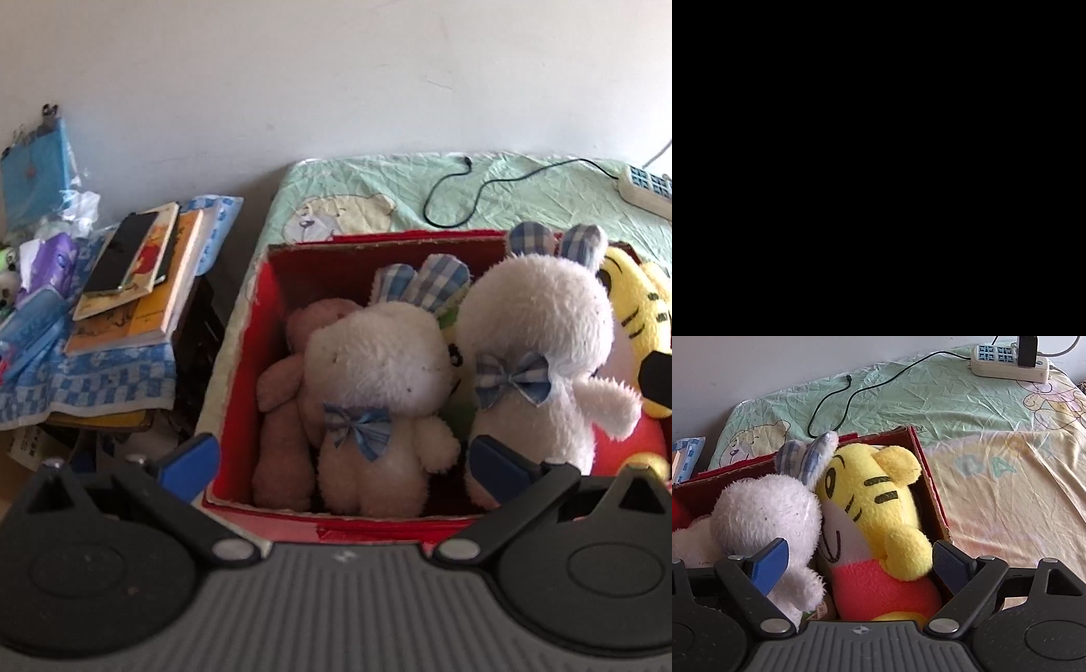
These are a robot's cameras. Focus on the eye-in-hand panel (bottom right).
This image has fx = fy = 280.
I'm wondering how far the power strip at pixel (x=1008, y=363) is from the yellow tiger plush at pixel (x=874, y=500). 46.6 centimetres.
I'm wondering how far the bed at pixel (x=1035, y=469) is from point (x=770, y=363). 56.8 centimetres.
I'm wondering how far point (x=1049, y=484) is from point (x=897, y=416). 27.1 centimetres.
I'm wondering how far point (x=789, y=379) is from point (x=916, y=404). 31.2 centimetres.
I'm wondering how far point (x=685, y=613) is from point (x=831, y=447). 16.4 centimetres.
